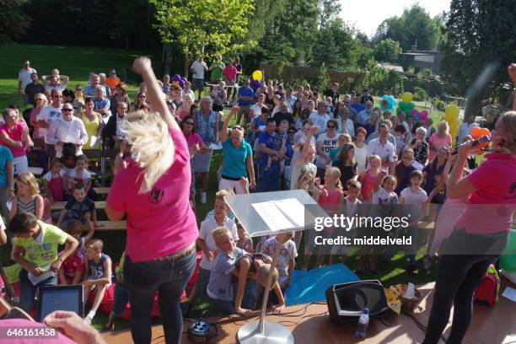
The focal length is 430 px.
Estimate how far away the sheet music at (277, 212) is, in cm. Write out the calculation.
Edge pixels: (255, 211), (303, 206)
Real size ≈ 35.3 cm
Size in the image = √((303 − 255)² + (211 − 206)²) = 48 px
Distance = focal length × real size ÷ size in the image = 430 × 35.3 ÷ 48 = 316.2 cm
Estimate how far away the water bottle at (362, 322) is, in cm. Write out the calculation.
Edge pixels: (367, 307), (359, 338)
Real size ≈ 27.9 cm
Size in the image = √((367 − 359)² + (338 − 307)²) = 32 px
Distance = focal length × real size ÷ size in the image = 430 × 27.9 ÷ 32 = 374.9 cm
